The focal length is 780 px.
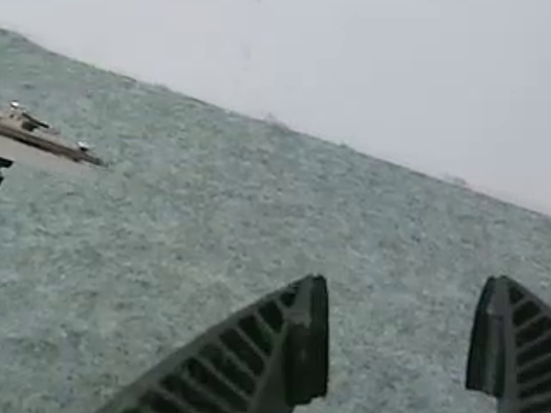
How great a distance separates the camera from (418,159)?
1.613 ft

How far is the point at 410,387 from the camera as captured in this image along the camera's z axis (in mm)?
330

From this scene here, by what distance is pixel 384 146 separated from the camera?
1.617 feet

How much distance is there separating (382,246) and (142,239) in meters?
0.124

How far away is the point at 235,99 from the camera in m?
0.510

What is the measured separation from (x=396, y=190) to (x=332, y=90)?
77 mm

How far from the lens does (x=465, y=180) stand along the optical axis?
48.7cm

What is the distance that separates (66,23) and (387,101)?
216 mm

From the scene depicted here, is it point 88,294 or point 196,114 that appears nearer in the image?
point 88,294

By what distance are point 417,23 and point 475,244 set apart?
0.133 meters

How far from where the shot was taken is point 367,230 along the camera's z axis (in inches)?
16.62

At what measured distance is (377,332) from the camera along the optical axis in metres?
0.356

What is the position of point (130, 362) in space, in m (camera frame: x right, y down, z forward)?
(-0.055, 0.059, 0.314)

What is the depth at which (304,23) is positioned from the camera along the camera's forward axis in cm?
46.6

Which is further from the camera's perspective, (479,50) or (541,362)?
(479,50)

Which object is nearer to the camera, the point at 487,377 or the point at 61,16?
the point at 487,377

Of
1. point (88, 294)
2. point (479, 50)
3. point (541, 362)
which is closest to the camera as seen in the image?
point (541, 362)

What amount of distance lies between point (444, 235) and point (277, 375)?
335 mm

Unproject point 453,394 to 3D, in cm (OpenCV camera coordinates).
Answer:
(7.6, 8.0, 33.2)

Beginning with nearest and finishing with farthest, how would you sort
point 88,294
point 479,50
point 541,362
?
point 541,362, point 88,294, point 479,50

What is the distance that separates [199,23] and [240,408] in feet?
1.365

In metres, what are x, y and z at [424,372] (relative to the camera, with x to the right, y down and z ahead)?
(0.064, 0.072, 0.340)

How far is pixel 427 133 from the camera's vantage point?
0.480 meters
